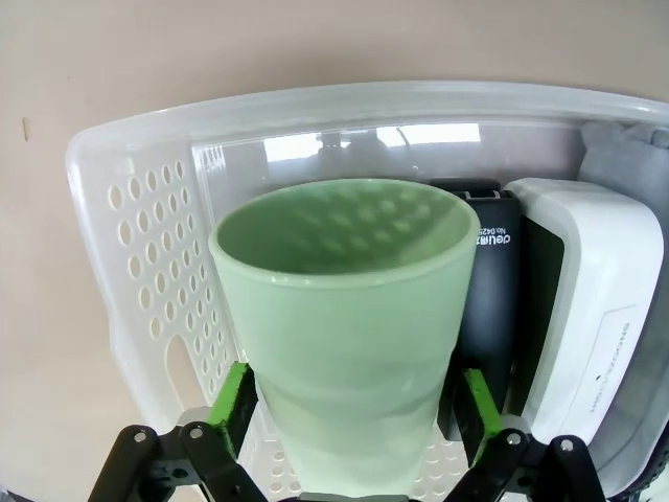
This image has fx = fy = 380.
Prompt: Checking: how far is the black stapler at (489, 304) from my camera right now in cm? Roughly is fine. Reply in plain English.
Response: Roughly 14 cm.

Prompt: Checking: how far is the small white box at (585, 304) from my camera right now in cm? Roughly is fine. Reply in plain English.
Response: Roughly 11 cm.

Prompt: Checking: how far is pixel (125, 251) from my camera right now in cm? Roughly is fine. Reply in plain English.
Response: Roughly 11 cm.

